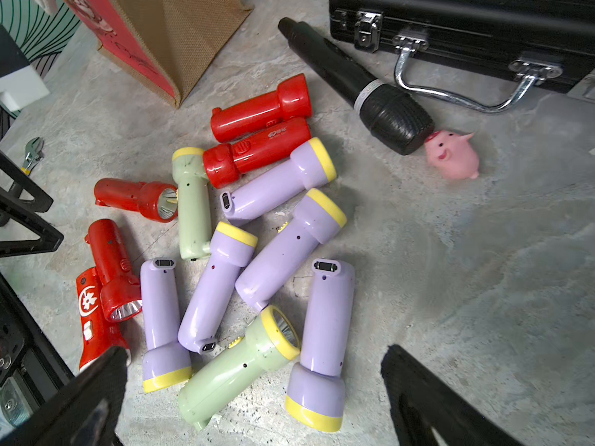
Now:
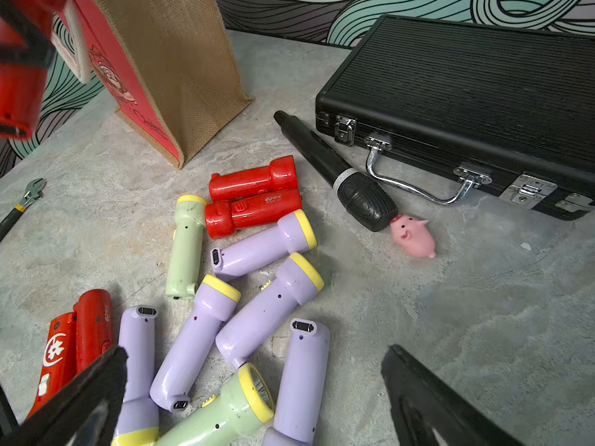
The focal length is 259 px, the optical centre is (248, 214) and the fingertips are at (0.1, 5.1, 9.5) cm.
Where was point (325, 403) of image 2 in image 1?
[352, 337]
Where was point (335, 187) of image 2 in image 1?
[356, 106]
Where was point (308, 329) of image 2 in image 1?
[331, 269]
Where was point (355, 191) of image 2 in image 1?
[382, 109]
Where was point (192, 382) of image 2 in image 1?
[218, 325]
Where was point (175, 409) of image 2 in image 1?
[204, 351]
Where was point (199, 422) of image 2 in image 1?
[227, 361]
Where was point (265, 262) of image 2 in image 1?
[280, 201]
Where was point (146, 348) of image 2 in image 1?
[169, 297]
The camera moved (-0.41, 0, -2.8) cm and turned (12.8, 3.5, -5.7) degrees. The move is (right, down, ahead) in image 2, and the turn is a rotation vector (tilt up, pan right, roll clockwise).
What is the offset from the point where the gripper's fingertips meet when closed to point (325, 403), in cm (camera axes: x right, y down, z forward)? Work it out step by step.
Match in image 1: (352, 337)
Lens distortion: small, but non-square pixels can throw off triangulation
Depth by eye ≈ 24.3 cm
Right of the camera ≈ 7.2 cm
Down from the camera ≈ 16.6 cm
Offset = (right, down, depth) − fingertips = (7.2, 16.6, 24.3) − (0.1, 5.1, 9.5) = (7.1, 11.5, 14.8) cm
Between the fingers? no
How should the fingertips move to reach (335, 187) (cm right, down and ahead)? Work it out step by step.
Match in image 1: (356, 106)
Lens distortion: small
Corrected for the turn = (356, 106) rotated by (-12.8, -3.5, 5.7) degrees = (339, 180)
Disparity in y = 180 − 187 = -7 px, too small to triangulate
Depth by eye ≈ 31.9 cm
Right of the camera ≈ 10.7 cm
Down from the camera ≈ -3.1 cm
Offset = (right, down, depth) − fingertips = (10.7, -3.1, 31.9) − (0.1, 5.1, 9.5) = (10.6, -8.2, 22.4) cm
Between the fingers? no
